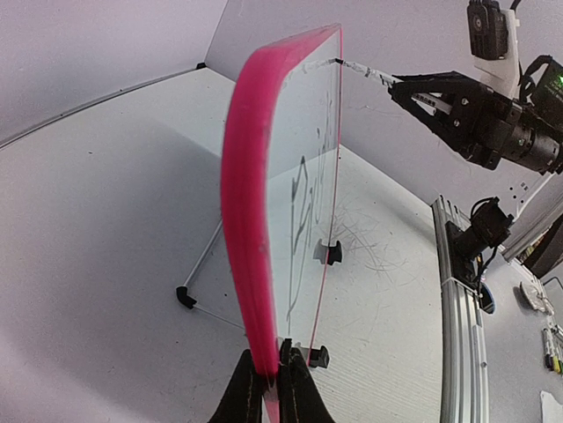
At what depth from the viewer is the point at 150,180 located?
383mm

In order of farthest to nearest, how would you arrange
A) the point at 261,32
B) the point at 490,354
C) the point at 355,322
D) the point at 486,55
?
the point at 261,32 → the point at 490,354 → the point at 355,322 → the point at 486,55

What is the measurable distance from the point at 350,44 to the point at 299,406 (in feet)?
2.334

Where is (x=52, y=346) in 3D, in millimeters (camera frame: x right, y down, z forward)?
(-196, 124, 195)

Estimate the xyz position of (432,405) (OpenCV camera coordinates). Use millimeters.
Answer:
(212, 267, 301)

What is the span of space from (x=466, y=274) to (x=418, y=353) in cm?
26.0

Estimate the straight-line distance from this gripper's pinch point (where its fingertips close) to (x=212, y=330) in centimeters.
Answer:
20.9

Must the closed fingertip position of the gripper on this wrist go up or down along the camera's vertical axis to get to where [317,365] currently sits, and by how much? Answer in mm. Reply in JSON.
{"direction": "down", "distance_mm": 110}

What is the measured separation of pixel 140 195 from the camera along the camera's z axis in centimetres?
35.7

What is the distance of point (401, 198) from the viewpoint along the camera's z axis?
2.169 ft

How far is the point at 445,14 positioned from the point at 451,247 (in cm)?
51.5

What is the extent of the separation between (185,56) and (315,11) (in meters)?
0.334

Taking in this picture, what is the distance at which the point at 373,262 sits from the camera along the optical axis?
45.4 centimetres

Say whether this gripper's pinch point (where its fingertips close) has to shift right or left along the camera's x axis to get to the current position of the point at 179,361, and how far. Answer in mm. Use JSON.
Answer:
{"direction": "left", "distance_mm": 87}

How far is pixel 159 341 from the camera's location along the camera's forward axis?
248 millimetres

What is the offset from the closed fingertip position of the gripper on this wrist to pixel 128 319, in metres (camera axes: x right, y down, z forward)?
(-0.139, 0.056, 0.156)

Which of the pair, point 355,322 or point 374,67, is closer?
point 355,322

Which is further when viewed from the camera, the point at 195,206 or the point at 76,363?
the point at 195,206

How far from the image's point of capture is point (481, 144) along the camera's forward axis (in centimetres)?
20.7

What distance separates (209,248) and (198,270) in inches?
1.45

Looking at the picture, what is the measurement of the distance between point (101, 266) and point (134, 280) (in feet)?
0.126

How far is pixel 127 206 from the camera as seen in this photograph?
337mm

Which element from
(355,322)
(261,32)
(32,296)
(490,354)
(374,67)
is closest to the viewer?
(32,296)

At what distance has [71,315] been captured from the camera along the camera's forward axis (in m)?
0.223

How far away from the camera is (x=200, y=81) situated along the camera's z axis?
0.653m

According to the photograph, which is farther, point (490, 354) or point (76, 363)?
point (490, 354)

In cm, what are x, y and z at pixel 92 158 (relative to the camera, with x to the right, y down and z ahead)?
(-25.3, -6.7, 36.4)
